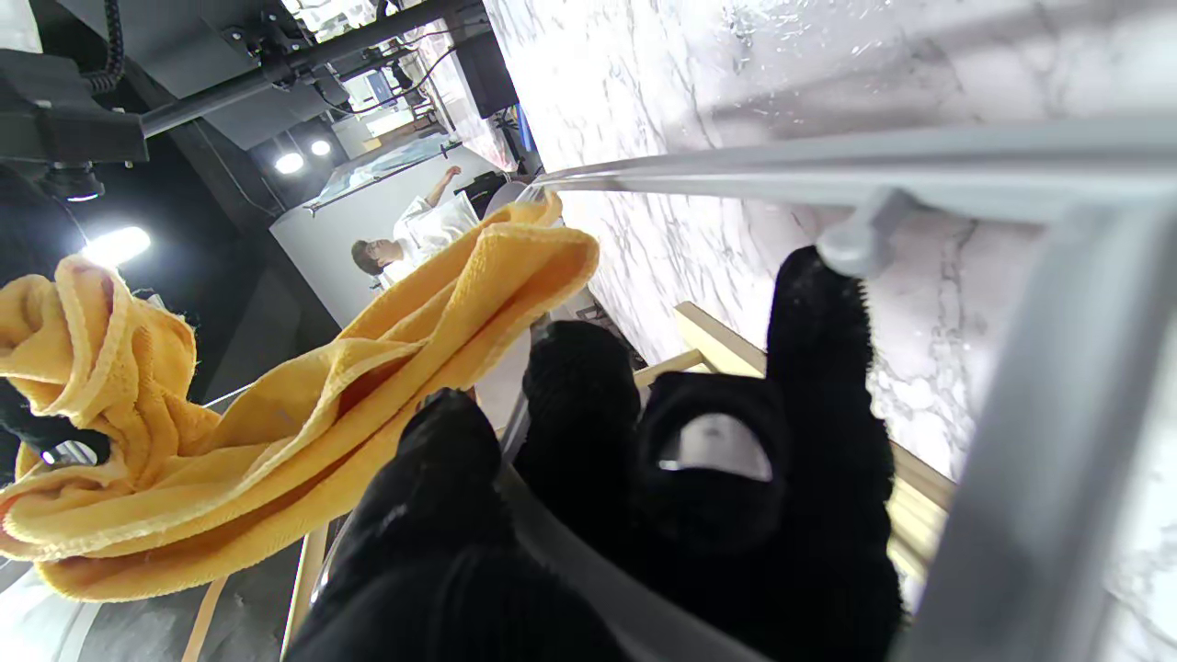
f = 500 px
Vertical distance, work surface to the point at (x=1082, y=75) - 0 centimeters
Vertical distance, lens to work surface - 15 centimeters
